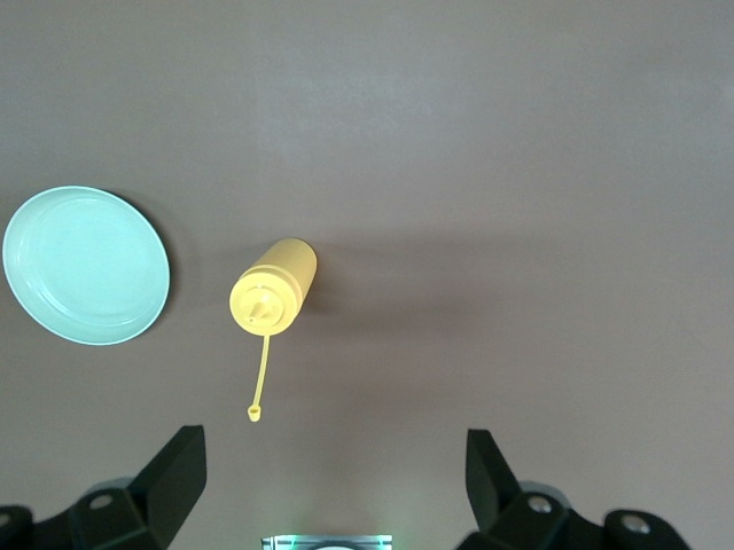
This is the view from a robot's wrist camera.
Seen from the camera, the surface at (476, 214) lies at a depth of 55 cm.
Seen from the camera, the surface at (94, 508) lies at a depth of 10 cm.
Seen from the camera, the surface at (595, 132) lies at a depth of 52 cm.
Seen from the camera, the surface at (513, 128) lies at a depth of 52 cm.
